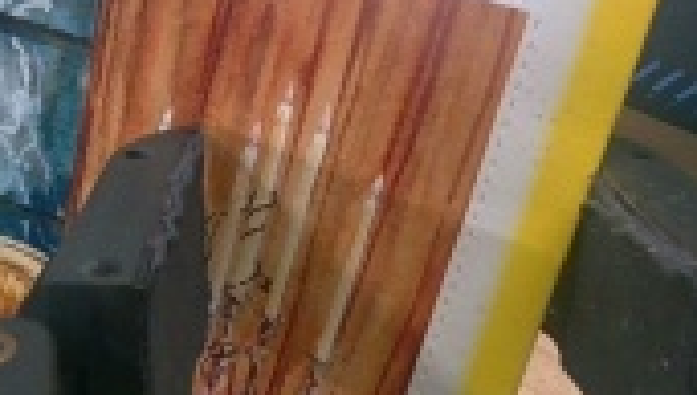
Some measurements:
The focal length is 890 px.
Q1. By what amount is point (63, 160) deeper than point (658, 348)? Use cm. No need to be exact.
A1. 2 cm

Q2. How far is point (177, 262) from me, looking through this camera? Use cm. No need to be exact.
A2. 8 cm

Q3. Measure how far point (658, 348) and point (177, 262) are from each other. Use cm. No need to be exact.
A3. 4 cm

Q4. What is the distance between the camera and point (254, 226)? Use cm. No need to be exact.
A4. 9 cm

Q5. Quick one: depth of point (222, 250)? Use cm. No need to be exact.
A5. 10 cm

Q6. Tell me the distance from the camera to point (197, 152). Use cm. No need to be exact.
A6. 9 cm

